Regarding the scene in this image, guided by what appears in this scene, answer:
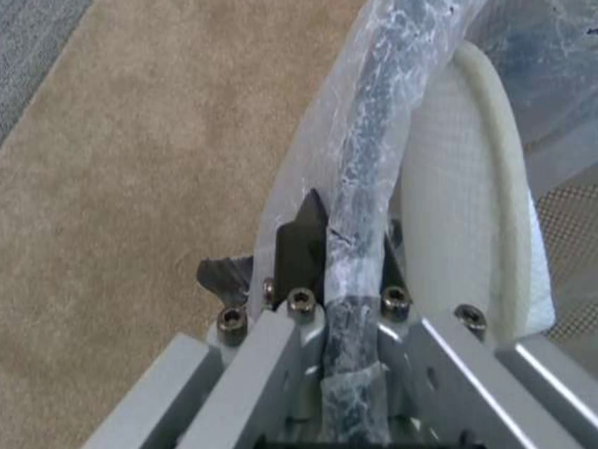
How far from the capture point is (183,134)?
0.496 meters

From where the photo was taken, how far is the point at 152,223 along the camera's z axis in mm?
437

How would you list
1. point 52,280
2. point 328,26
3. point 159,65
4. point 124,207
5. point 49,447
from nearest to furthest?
point 49,447 < point 52,280 < point 124,207 < point 159,65 < point 328,26

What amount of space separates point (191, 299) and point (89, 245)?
0.135 m

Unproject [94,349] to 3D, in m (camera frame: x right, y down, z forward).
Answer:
(-0.223, 0.102, 0.372)

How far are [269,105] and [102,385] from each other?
14.26 inches

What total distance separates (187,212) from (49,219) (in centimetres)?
16.5

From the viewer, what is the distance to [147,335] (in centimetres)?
38.6

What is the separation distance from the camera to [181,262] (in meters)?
0.424

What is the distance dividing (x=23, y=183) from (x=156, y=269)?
0.646 feet

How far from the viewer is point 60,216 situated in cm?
42.0

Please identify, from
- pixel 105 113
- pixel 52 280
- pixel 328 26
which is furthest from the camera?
pixel 328 26

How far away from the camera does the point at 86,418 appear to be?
346 millimetres

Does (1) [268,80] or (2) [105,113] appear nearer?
(2) [105,113]

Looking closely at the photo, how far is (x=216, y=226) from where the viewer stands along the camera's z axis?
450mm

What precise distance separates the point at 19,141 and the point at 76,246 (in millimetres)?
154

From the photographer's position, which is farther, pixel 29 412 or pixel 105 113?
pixel 105 113

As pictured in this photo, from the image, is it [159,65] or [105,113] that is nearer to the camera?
[105,113]

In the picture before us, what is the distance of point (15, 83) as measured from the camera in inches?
19.22

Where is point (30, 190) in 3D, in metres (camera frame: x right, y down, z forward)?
(-0.341, -0.032, 0.427)

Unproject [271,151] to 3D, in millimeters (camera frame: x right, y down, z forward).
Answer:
(-41, -81, 509)

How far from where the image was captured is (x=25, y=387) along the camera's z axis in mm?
348

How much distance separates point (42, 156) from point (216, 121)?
0.233 meters
